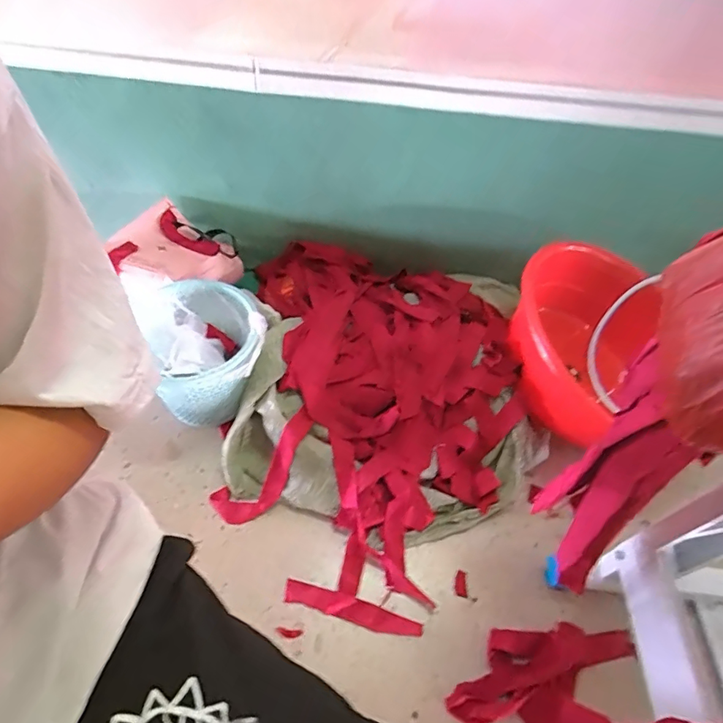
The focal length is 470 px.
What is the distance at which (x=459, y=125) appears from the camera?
3.346 ft

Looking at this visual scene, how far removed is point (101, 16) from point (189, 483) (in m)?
0.956

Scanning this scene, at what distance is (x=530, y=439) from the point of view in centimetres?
102.0

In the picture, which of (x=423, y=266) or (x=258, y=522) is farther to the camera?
(x=423, y=266)

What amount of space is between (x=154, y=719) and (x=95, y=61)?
116.8 cm

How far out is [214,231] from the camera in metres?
1.236

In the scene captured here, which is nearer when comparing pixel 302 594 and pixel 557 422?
pixel 302 594

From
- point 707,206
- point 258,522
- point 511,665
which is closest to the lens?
point 511,665

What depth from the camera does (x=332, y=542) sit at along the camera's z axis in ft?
3.082

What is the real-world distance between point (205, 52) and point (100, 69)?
23.2 cm

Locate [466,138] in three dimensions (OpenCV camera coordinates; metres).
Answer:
(0.237, -0.502, 1.055)

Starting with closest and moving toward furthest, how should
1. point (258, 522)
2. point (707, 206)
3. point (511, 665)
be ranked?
1. point (511, 665)
2. point (258, 522)
3. point (707, 206)

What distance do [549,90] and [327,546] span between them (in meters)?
1.013

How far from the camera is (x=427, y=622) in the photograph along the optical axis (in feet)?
2.806

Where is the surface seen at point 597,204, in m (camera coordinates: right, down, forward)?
(0.609, -0.405, 1.209)

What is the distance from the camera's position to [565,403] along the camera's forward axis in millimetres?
1012

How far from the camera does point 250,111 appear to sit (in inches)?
41.25

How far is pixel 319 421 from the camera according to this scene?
0.996 meters

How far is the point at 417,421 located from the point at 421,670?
1.468ft

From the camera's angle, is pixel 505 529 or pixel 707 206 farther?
pixel 707 206

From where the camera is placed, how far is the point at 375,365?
104.2 centimetres

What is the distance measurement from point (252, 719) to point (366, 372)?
750 mm

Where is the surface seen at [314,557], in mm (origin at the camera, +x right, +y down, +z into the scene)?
(-93, 387, 924)
